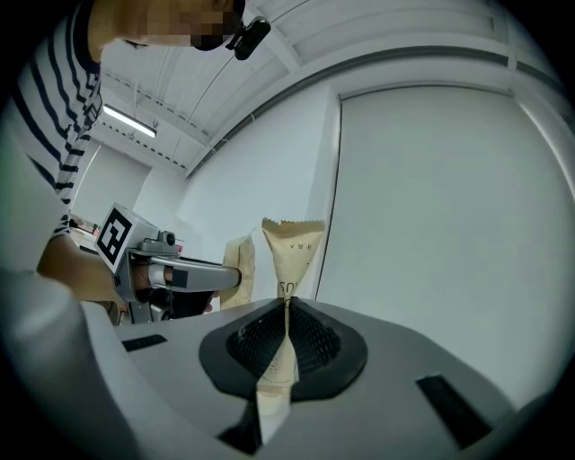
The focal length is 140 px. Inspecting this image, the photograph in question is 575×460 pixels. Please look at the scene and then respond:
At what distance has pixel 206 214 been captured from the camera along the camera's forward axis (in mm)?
1070

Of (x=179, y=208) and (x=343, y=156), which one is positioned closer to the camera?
(x=343, y=156)

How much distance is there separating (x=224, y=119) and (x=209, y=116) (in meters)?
0.232

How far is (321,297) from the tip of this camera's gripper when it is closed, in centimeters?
43.1

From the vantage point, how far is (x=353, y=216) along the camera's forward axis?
50.2 centimetres

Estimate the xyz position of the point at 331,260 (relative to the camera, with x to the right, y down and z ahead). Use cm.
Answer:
(16.1, 11.1, 49.9)

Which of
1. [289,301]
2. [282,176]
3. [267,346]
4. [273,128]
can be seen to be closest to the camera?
[267,346]

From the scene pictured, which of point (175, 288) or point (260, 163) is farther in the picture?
point (260, 163)

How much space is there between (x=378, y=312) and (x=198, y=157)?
3.157m

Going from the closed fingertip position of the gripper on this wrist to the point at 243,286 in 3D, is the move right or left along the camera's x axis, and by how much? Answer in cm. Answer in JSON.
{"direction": "left", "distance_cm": 4.7}

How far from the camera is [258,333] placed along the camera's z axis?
0.227 feet

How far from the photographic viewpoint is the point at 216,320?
0.062m

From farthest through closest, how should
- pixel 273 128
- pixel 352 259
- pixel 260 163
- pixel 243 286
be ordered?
pixel 273 128, pixel 260 163, pixel 352 259, pixel 243 286

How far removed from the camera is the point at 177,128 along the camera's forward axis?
1453 millimetres

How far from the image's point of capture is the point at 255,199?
0.649 meters

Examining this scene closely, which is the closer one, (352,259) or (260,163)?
(352,259)

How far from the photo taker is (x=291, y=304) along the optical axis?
9.5 centimetres

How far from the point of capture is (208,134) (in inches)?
70.14

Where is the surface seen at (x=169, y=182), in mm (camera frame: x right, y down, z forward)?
(-3024, -1225, 2698)

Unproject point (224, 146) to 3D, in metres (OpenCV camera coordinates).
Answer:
(-0.950, -1.243, 1.714)

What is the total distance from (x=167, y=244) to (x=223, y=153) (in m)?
1.894

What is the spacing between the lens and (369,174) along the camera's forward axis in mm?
511

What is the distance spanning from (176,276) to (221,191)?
105.8 cm

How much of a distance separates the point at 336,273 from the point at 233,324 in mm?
469

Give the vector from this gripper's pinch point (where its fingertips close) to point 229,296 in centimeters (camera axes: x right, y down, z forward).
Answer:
(-6.3, 2.5, 4.0)

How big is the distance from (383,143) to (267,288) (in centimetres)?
81.1

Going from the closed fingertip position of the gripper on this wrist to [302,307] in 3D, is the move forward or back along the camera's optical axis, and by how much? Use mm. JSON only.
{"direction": "back", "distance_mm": 20}
